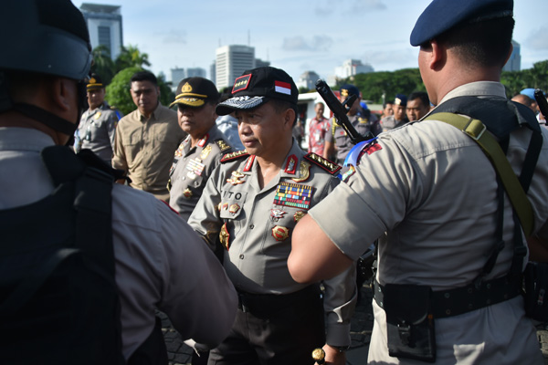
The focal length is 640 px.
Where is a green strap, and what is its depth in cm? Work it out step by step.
Position in the image: (497, 162)
Opposite edges: (452, 113), (532, 232)
Apparent size = √((532 - 452)² + (232 - 113)²) = 143 px
Physical size ≈ 36.0 cm
Distance from the camera = focal length × physical size / apparent size = 640 × 36.0 / 143 = 161.1 cm
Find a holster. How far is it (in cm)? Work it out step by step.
Position in the image: (409, 322)
Opposite edges: (402, 285), (418, 359)
Apparent size = √((418 - 402)² + (359 - 285)²) = 76 px
Physical size ≈ 19.6 cm
Distance from the camera = focal length × physical size / apparent size = 640 × 19.6 / 76 = 165.1 cm
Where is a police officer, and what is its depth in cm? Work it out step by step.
Position in the image: (195, 142)
Opposite edges: (186, 219), (203, 78)
Apparent size = √((203 - 186)² + (219 - 78)²) = 142 px
Physical size ≈ 64.9 cm
Distance from the camera = focal length × physical size / apparent size = 640 × 64.9 / 142 = 292.5 cm
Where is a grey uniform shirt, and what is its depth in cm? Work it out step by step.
Position in the image: (270, 229)
Opposite edges: (225, 158), (349, 344)
Apparent size = √((349 - 225)² + (344 - 158)²) = 224 px
Physical size ≈ 75.8 cm
Distance from the camera = focal length × physical size / apparent size = 640 × 75.8 / 224 = 216.6 cm
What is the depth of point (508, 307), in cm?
164.7
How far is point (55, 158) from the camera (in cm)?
140.8
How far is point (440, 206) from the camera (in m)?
1.59
